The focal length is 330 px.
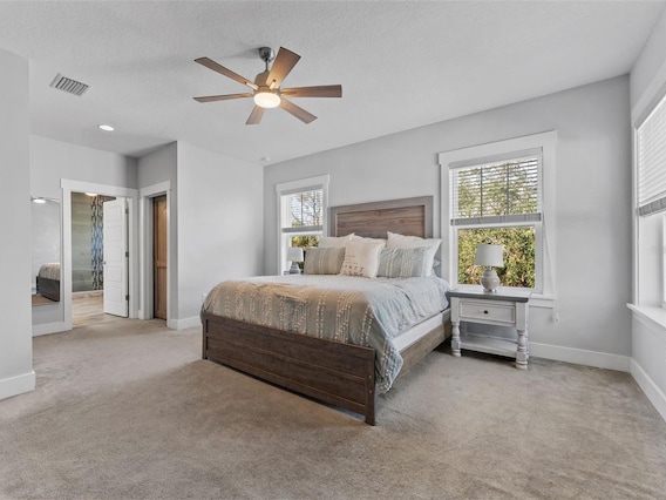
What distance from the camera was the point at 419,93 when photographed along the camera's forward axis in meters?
3.24

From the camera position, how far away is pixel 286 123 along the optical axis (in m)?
3.95

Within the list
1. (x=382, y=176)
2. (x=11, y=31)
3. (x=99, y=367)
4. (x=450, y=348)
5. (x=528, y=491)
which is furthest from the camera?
(x=382, y=176)

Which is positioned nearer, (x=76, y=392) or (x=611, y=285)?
(x=76, y=392)

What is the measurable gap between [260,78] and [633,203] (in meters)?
3.24

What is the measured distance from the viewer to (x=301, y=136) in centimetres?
441

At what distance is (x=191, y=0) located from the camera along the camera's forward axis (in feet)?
6.44

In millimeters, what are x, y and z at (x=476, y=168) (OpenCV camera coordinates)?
(1621, -927, 3813)

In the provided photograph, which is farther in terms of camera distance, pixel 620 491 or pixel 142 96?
pixel 142 96

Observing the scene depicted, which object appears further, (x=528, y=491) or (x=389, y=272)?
(x=389, y=272)

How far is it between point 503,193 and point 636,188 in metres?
1.04

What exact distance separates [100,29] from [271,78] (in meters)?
1.20

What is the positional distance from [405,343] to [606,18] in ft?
8.50

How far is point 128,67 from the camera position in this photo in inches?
104

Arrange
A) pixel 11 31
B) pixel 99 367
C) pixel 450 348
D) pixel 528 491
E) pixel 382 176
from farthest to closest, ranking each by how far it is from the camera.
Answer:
pixel 382 176 → pixel 450 348 → pixel 99 367 → pixel 11 31 → pixel 528 491

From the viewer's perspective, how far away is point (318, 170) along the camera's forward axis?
5103 mm

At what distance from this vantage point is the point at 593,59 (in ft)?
9.05

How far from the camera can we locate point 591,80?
3.10 meters

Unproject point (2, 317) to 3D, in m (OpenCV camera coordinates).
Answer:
(-2.47, 0.50, 2.34)

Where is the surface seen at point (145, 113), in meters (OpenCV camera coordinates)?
(-2.07, -1.51, 3.53)

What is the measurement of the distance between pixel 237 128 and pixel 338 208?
174 cm

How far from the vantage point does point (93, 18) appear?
6.79ft

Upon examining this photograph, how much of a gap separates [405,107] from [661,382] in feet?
10.0
